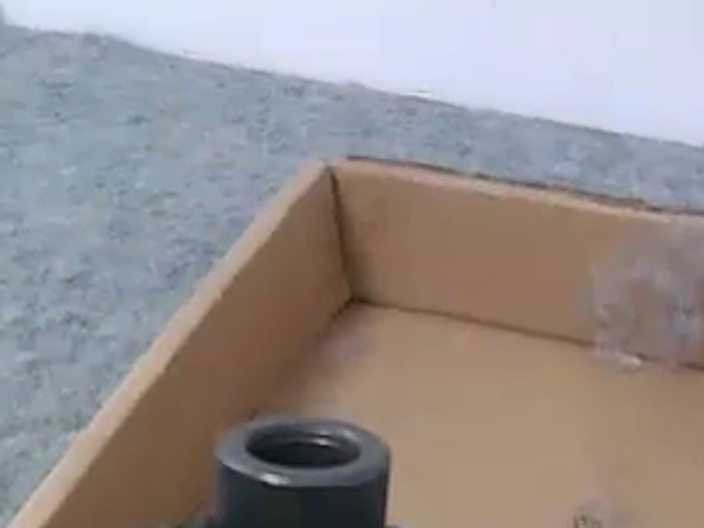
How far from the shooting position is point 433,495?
0.259 m

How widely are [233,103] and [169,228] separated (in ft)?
0.320

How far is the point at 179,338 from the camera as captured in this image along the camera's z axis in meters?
0.241

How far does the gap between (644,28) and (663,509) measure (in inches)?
7.85

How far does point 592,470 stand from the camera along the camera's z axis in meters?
0.264

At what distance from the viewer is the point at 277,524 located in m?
0.111

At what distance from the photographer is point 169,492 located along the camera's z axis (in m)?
0.245

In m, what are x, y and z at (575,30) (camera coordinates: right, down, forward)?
(0.081, -0.084, 0.402)

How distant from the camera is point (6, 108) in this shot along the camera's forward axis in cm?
44.0

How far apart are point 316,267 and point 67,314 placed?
0.076 m

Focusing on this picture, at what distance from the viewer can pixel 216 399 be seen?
26.2 centimetres

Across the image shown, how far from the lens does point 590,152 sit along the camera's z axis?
15.88 inches

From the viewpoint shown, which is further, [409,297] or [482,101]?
[482,101]

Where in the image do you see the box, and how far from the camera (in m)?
[656, 475], 0.262 m

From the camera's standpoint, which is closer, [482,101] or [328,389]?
[328,389]

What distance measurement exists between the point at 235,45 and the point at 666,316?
24.8cm

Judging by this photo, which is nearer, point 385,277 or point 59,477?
point 59,477

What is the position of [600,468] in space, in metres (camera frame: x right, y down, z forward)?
(0.060, 0.050, 0.264)
